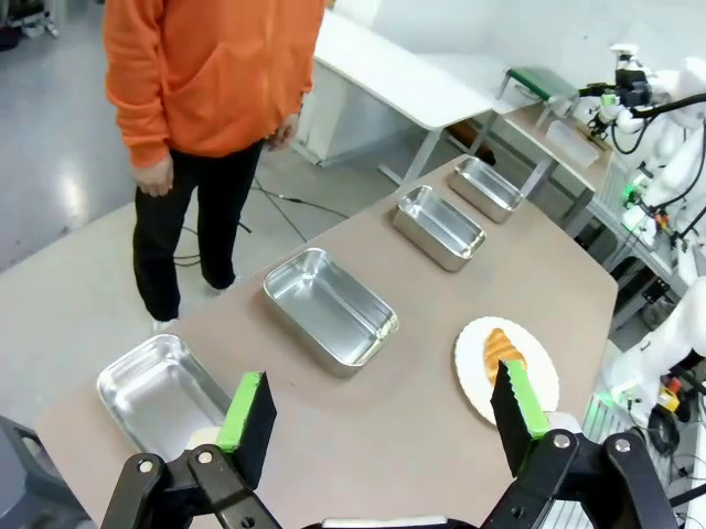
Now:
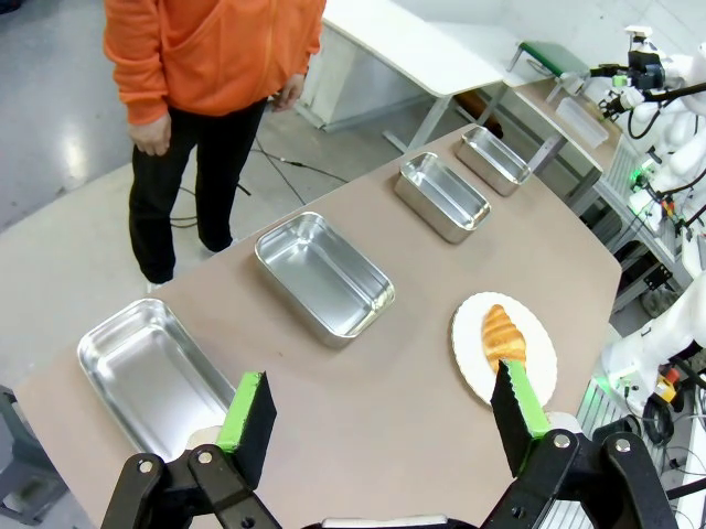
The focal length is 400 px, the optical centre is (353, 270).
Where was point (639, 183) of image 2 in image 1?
[631, 199]
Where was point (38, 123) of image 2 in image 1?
[38, 163]
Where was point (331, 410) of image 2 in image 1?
[342, 435]
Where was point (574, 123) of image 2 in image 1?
[564, 146]
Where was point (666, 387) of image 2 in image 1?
[669, 397]
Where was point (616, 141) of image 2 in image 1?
[606, 160]
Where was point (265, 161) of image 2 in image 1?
[264, 198]
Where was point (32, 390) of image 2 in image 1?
[52, 423]
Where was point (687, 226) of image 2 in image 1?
[682, 237]
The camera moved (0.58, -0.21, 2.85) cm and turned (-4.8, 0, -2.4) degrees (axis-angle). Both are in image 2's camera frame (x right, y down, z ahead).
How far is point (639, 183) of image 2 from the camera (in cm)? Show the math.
Same point in image 1: (631, 199)
Lens distortion: too large to triangulate
Depth ≈ 152.3 cm
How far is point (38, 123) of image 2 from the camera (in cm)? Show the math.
Same point in image 1: (38, 163)
Lens distortion: too large to triangulate
Depth ≈ 152.1 cm
